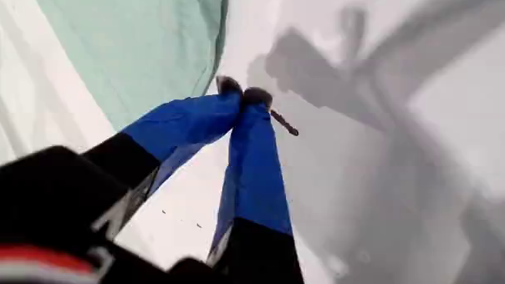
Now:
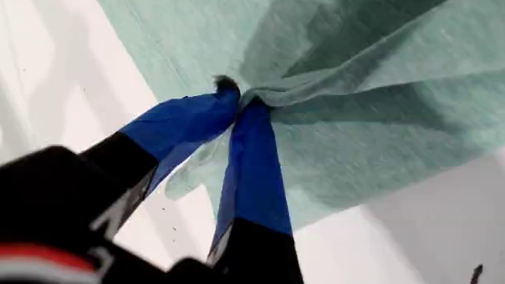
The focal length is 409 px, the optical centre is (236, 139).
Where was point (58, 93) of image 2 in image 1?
[23, 121]
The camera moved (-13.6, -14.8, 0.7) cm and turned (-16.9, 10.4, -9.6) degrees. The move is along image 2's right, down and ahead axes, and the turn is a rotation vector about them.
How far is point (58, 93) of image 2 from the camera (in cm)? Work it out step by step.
Same point in image 1: (23, 121)
Lens distortion: small
Without the rotation = (23, 121) rotated by (16.9, -10.4, 9.6) degrees = (-86, -67)
Parallax in y = -67 - 93 = -160 px
Pixels from centre = -67 - 139 = -206 px
Depth = (focal length * move down - pixels from centre * move ahead) / parallax = (409 * (-14.8) - (-206) * 0.7) / (-160) = (-6053.2 - (-144.2)) / (-160) = -5909 / (-160) = 36.9 cm
